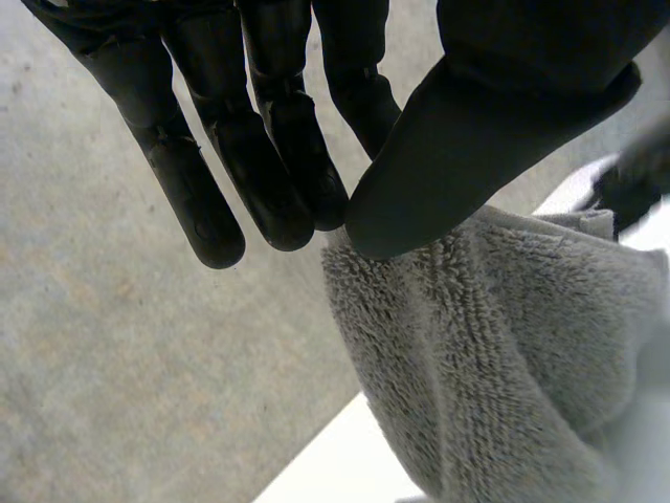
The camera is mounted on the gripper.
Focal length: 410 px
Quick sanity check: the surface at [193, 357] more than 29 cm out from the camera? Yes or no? Yes.
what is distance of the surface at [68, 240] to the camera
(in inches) About 25.9 in.
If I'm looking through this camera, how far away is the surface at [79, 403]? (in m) About 0.638 m.
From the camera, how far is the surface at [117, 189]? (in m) About 0.687 m.
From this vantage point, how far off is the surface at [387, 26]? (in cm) About 87.0 cm.
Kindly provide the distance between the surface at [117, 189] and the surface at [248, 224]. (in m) About 0.224 m.
